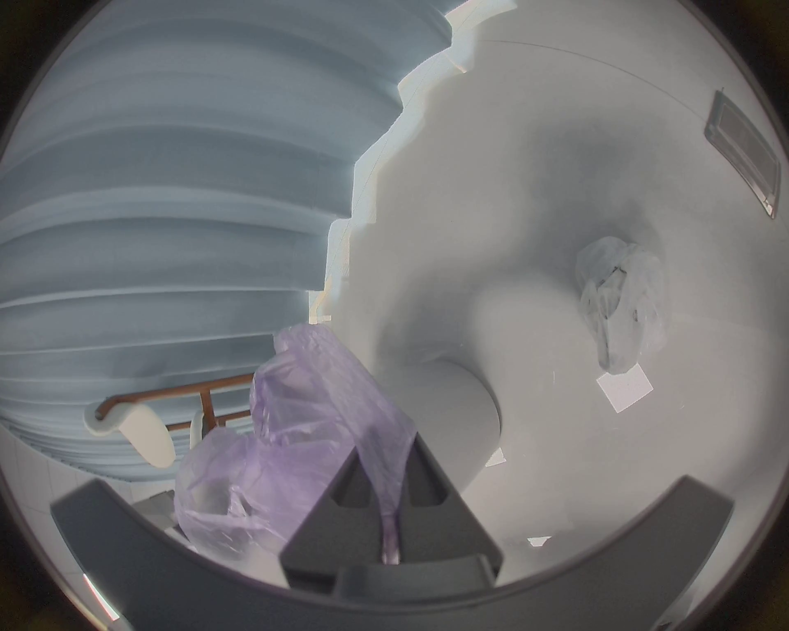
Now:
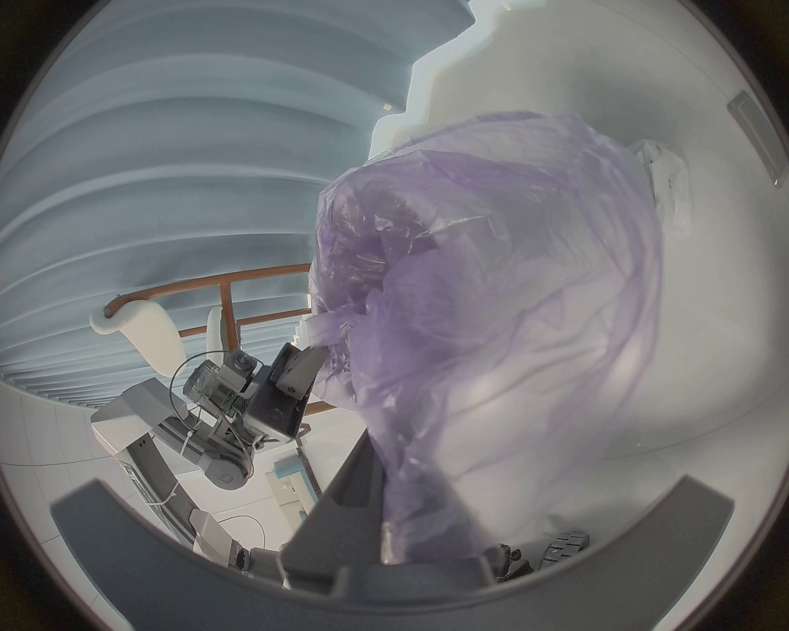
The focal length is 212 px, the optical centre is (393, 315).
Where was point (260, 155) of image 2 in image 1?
[221, 275]
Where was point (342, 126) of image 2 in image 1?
[297, 236]
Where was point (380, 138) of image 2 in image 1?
[336, 241]
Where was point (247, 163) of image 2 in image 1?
[210, 283]
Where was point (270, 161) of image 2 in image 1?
[231, 280]
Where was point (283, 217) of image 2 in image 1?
[254, 323]
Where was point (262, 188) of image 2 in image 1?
[231, 298]
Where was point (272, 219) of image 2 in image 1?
[244, 325]
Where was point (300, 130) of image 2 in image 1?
[256, 247]
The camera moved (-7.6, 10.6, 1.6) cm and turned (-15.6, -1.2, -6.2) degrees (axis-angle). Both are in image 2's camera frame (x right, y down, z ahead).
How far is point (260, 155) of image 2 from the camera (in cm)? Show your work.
In image 1: (221, 275)
Lens distortion: too large to triangulate
Estimated depth ≈ 33.2 cm
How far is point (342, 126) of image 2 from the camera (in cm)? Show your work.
In image 1: (297, 236)
Lens distortion: too large to triangulate
Estimated depth ≈ 39.0 cm
